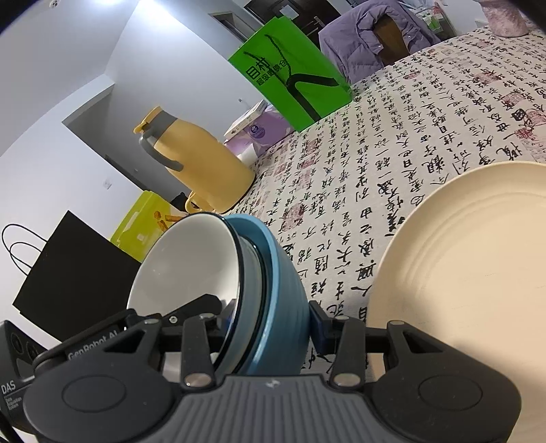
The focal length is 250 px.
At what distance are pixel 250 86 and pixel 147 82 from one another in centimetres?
144.9

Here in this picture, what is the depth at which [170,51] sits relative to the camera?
7.137 feet

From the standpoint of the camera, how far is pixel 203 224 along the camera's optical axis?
15.1 cm

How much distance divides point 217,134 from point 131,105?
4.757 ft

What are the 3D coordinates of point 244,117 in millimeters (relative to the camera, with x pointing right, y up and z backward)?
(-83, 366, -652)

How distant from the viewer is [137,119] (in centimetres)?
303.0

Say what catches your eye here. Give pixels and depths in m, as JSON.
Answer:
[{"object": "cream plate", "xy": [461, 259], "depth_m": 0.152}]

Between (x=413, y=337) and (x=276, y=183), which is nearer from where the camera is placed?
(x=413, y=337)

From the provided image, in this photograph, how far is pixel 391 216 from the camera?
0.829 ft

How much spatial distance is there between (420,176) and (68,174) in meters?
3.063

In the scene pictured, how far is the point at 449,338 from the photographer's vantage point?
13.3 cm

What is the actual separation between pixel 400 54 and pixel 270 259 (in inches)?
49.24

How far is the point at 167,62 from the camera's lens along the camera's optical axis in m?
2.296

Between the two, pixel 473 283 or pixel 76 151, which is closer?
pixel 473 283

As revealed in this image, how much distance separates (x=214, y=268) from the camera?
0.566ft

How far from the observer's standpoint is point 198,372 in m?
0.061

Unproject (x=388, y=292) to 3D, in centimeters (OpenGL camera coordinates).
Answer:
(8.3, -3.3, -16.9)

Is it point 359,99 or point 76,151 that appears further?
point 76,151
